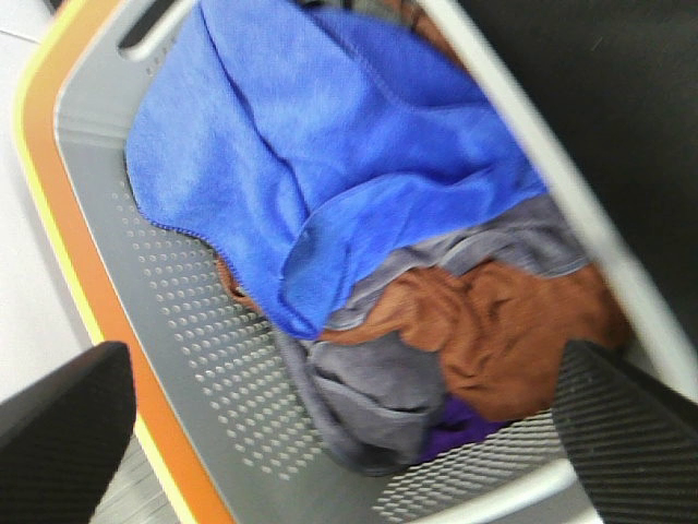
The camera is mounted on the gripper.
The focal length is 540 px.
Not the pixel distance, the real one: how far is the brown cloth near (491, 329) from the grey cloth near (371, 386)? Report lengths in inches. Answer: 3.7 inches
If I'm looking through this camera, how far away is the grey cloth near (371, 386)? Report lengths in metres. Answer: 0.380 metres
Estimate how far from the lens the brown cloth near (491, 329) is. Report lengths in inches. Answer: 14.0 inches
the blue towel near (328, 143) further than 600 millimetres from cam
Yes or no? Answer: No
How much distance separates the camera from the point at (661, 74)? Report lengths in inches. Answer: 13.6 inches
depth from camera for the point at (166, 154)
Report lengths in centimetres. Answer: 40.3 centimetres
